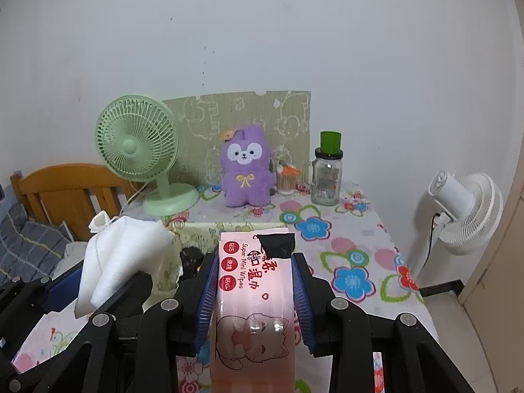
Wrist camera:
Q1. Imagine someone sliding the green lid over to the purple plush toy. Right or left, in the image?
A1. left

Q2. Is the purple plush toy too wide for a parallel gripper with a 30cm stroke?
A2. no

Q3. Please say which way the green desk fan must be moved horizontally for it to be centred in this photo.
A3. right

